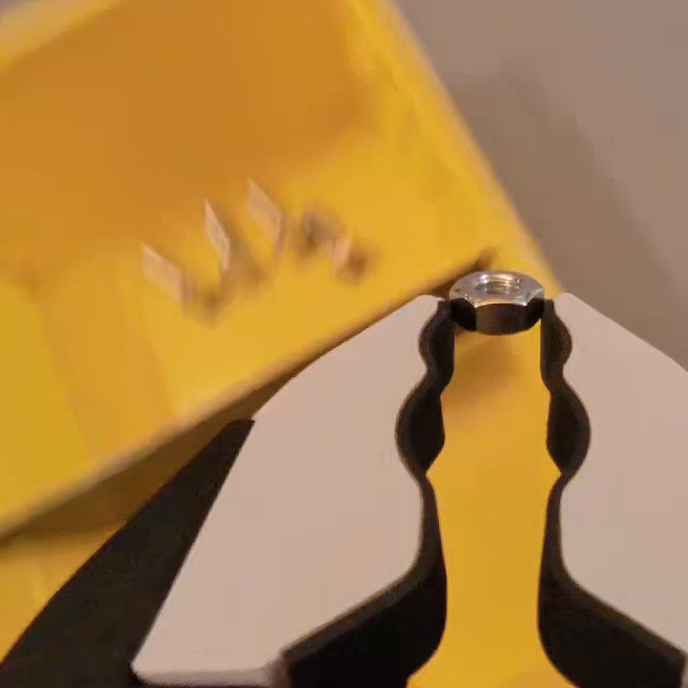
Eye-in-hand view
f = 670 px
Distance of the surface at (x=2, y=162) from the lens? A rough figure will do. -> 12 inches
Say the depth of the surface at (x=578, y=398). A rough figure will do. -> 4 inches
Give me the range from the camera to the surface at (x=421, y=519). A rough figure will do. -> 3 inches
I'm wondering how far the surface at (x=2, y=162) is from the surface at (x=236, y=173). A rough figure will do. -> 4 inches
distance from the surface at (x=34, y=183) to the surface at (x=327, y=104)? A rough figure will do. -> 5 inches
Depth to the surface at (x=236, y=173), please. A rough figure will do. -> 13 inches
From this vantage point, how far off is the surface at (x=327, y=104)? A rough figure will do. -> 13 inches
